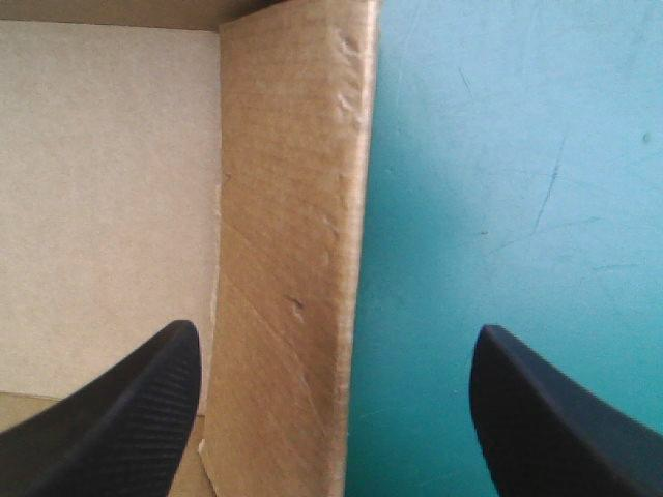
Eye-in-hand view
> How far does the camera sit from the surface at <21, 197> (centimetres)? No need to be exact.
Around 23 centimetres.
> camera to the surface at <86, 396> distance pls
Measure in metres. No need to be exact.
Close to 0.08 metres.
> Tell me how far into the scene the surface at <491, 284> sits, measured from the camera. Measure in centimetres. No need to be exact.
22 centimetres.
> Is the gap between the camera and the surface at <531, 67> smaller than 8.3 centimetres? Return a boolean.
False
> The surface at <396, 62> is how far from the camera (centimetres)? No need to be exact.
21 centimetres or so.
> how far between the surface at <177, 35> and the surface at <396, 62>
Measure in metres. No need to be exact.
It comes to 0.09 metres.
